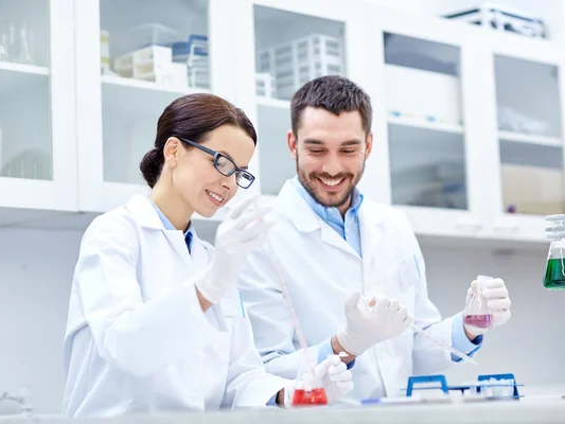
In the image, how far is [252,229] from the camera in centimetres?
167

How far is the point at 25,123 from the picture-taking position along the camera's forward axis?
2424 millimetres

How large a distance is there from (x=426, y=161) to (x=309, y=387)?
176cm

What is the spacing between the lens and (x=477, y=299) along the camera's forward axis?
225 centimetres

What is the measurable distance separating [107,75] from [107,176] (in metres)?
0.27

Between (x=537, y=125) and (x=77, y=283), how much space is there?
2.18 m

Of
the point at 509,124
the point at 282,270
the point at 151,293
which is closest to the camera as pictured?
the point at 151,293

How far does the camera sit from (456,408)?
113 cm

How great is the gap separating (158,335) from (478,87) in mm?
2005

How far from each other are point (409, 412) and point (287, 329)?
1.18 m

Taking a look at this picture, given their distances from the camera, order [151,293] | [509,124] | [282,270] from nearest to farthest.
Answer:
[151,293]
[282,270]
[509,124]

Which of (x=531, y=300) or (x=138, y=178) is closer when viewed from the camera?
(x=138, y=178)

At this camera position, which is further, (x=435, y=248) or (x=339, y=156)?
(x=435, y=248)

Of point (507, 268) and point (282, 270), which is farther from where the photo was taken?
point (507, 268)

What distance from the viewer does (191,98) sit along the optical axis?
2010mm

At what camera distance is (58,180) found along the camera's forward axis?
2.41 meters

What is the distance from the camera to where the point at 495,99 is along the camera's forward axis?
3345 millimetres

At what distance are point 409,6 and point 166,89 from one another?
145cm

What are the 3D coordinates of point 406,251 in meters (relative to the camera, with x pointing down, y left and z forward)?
(0.11, -0.34, 2.61)

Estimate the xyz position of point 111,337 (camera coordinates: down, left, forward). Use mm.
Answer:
(216, 293, 1641)

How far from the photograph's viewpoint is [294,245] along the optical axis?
247 centimetres

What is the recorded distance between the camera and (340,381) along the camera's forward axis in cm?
175

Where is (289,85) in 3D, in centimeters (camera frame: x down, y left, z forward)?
(-39, -2, 290)
